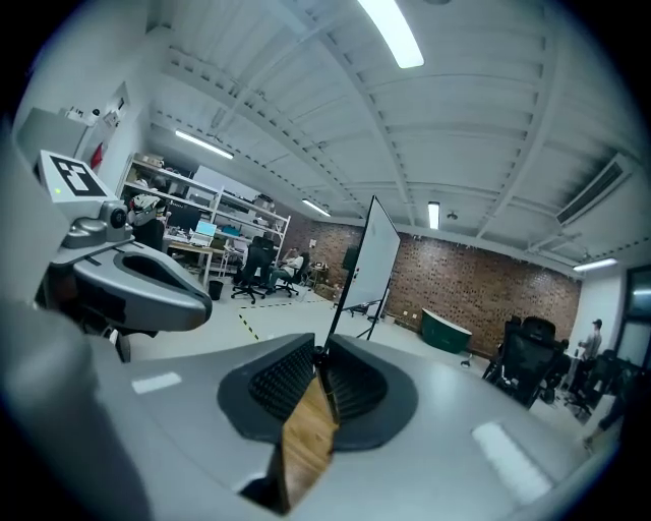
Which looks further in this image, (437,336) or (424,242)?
(424,242)

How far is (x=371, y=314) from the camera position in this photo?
3.847 metres

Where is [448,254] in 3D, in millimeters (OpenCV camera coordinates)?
(3149, -109, 3322)

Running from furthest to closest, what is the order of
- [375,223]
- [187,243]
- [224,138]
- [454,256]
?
[454,256]
[224,138]
[187,243]
[375,223]

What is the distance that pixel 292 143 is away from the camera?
2.244 m

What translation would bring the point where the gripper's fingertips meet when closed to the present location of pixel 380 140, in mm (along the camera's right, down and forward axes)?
(695, -1510, 1451)

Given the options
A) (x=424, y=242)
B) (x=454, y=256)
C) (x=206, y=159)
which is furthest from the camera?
(x=424, y=242)

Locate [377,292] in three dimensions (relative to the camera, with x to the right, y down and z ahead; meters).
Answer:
(0.638, 0.404, 1.779)

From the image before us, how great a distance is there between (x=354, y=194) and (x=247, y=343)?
3.829 m

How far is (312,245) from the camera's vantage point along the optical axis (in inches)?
221.67

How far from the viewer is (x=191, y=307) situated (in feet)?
0.301

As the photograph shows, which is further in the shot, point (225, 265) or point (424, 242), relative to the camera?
point (424, 242)

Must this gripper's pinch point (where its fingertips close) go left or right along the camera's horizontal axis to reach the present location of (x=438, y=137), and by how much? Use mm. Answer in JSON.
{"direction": "right", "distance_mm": 1380}

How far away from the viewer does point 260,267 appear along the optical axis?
8.349ft

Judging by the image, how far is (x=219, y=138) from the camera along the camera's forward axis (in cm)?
236.8

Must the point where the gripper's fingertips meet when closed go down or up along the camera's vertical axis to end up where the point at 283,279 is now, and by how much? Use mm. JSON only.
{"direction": "down", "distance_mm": 427}

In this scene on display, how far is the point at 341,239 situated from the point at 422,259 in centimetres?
251.8

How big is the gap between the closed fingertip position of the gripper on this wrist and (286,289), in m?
3.914

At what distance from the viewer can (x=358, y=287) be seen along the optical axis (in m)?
1.242

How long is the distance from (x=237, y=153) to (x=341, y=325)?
4.445 meters

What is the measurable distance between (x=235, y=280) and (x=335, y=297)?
2625mm

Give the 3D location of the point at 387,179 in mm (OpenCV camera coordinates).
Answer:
(1209, -1555, 2687)

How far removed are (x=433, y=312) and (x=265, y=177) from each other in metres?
5.677

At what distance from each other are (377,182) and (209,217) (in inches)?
144.46

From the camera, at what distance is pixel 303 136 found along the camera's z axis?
6.889 ft

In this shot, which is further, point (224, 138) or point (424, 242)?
point (424, 242)

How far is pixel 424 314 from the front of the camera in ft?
10.090
